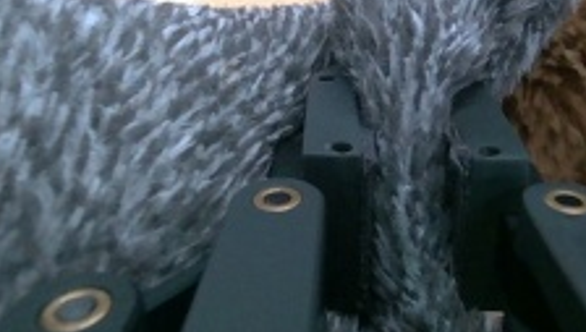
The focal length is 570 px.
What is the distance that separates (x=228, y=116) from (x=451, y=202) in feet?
0.150

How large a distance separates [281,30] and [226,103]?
27mm

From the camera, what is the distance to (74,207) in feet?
0.312

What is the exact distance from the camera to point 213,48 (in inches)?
4.65

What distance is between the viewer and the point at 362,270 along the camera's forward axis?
0.090 m

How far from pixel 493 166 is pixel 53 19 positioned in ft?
0.265

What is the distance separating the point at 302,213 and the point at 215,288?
1.7 cm

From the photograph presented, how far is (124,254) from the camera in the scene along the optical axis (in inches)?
3.81

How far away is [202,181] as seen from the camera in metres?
0.103

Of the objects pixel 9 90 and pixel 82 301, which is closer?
pixel 82 301

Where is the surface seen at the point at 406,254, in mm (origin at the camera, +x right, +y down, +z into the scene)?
(18, 14, 88)

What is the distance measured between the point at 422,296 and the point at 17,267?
0.199 feet

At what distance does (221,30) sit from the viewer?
12.2 centimetres

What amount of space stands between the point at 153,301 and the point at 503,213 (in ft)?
0.165

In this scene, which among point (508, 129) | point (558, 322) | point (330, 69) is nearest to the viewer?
point (558, 322)

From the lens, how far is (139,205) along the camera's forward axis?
9.9cm

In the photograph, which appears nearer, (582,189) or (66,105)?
(582,189)

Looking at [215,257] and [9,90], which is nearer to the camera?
[215,257]

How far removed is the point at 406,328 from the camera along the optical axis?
8.7 cm

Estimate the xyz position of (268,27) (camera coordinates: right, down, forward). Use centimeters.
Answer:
(-0.5, -3.1, 12.8)

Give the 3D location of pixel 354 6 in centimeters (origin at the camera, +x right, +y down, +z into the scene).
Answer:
(1.1, -2.9, 10.2)

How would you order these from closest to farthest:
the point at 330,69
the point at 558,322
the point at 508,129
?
1. the point at 558,322
2. the point at 508,129
3. the point at 330,69

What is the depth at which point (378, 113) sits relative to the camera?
95mm
